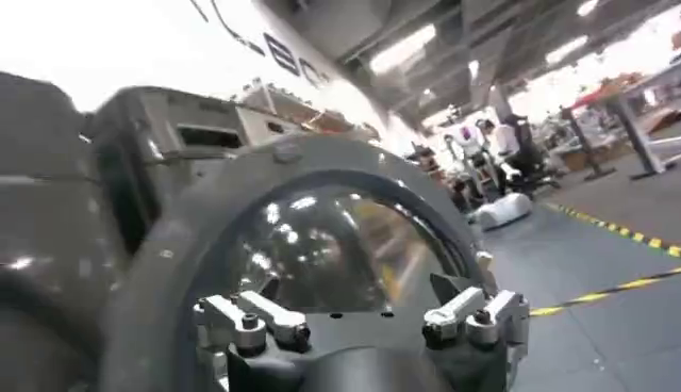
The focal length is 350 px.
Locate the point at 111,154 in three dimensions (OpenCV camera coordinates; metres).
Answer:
(-0.313, -0.057, 0.481)

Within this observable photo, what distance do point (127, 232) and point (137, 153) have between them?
0.11 m

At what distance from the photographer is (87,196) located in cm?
41.3

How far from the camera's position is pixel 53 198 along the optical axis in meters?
0.38

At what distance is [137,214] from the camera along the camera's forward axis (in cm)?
47.4

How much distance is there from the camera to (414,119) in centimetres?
758.6

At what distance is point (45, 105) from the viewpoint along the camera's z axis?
41.6 centimetres

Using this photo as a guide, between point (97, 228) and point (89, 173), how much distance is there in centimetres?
7.4

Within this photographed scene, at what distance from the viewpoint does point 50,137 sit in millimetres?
404

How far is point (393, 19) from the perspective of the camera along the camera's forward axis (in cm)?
545.5

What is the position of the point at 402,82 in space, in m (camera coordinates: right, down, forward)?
(1.346, -2.372, 7.310)

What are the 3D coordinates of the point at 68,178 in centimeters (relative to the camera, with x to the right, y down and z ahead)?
(-31.2, -2.1, 40.3)

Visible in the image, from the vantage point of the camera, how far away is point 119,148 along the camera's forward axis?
487 mm

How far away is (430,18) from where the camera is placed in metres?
5.79
